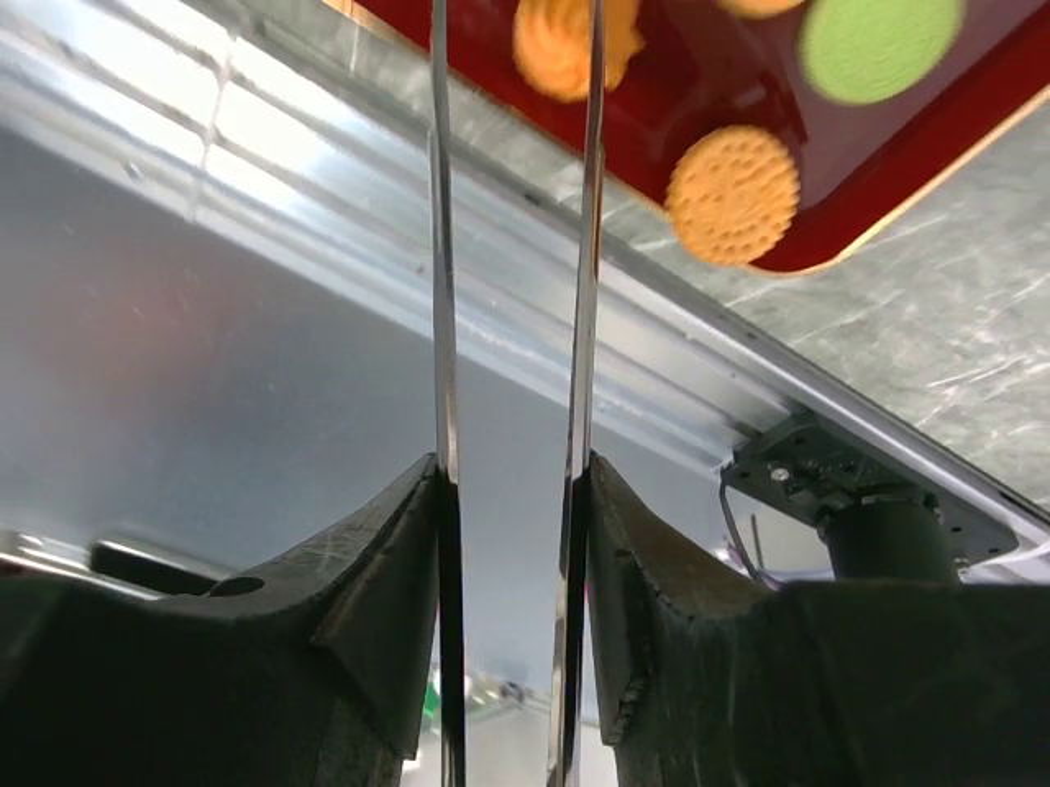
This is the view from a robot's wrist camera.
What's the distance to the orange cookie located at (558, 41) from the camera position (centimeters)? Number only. 20.3
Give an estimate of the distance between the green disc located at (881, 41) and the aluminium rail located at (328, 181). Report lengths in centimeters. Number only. 20.5
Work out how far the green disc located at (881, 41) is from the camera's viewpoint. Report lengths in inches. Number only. 7.8
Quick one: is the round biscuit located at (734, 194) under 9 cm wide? Yes.
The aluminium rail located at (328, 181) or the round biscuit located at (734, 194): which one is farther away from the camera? aluminium rail
